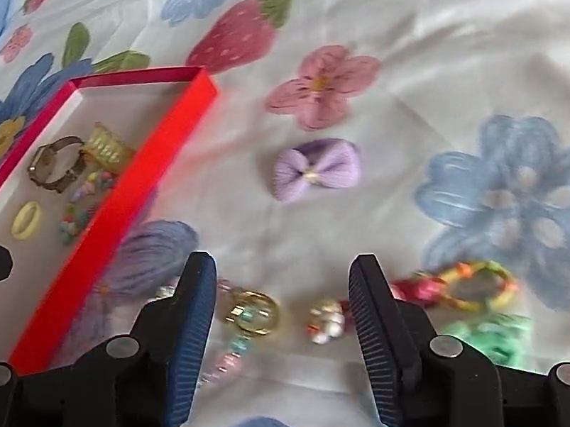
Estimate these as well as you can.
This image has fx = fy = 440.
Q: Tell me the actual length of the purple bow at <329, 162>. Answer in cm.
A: Looks like 5.1 cm.
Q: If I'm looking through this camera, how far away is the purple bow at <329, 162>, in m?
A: Maybe 0.237 m.
